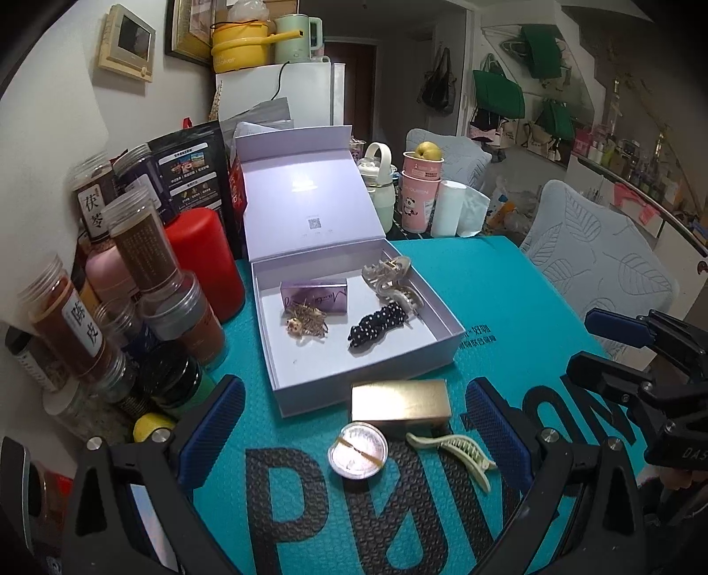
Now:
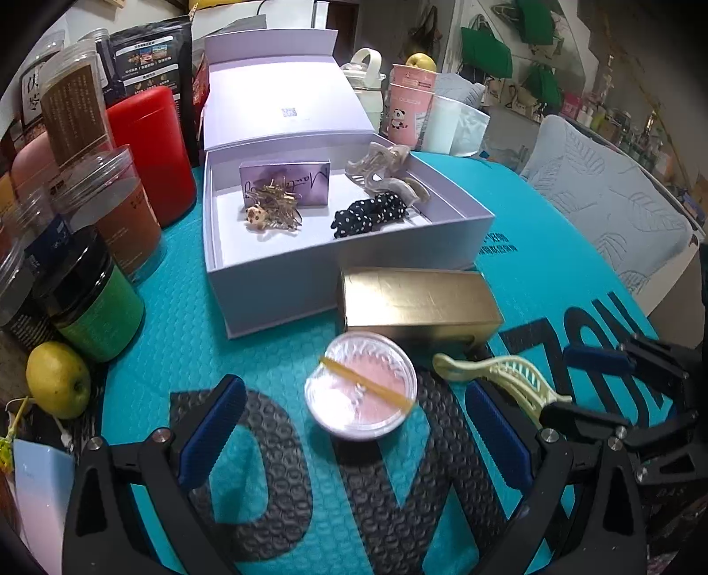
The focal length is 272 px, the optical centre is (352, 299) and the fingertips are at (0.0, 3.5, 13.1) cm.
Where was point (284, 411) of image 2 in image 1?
[316, 462]
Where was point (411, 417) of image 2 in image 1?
[389, 468]
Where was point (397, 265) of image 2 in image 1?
[389, 377]
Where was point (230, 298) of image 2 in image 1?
[283, 398]
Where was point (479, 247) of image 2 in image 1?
[460, 344]
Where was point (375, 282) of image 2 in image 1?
[370, 393]
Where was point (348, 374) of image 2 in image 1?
[351, 445]
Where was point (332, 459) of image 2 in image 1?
[341, 488]
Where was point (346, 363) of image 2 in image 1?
[350, 439]
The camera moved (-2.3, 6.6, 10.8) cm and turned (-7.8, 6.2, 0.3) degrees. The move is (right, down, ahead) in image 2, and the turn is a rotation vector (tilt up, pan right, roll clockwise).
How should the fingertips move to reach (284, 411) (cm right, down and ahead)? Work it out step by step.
Same point in image 1: (316, 462)
Lens distortion: too large to triangulate
Estimated depth ≈ 14.1 cm
Right of the camera ≈ -3.8 cm
Down from the camera ≈ 6.3 cm
Offset = (right, down, depth) - fingertips = (-3.8, 6.3, 14.1) - (0.0, 3.5, 13.1) = (-3.8, 2.8, 1.0) cm
Between the fingers? no
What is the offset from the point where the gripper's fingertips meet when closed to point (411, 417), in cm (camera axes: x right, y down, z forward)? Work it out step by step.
Same point in image 1: (389, 468)
Lens distortion: too large to triangulate
Estimated depth ≈ 14.6 cm
Right of the camera ≈ 3.5 cm
Down from the camera ≈ 6.9 cm
Offset = (right, down, depth) - fingertips = (3.5, 6.9, 14.6) - (0.0, 3.5, 13.1) = (3.5, 3.4, 1.5) cm
Between the fingers? no
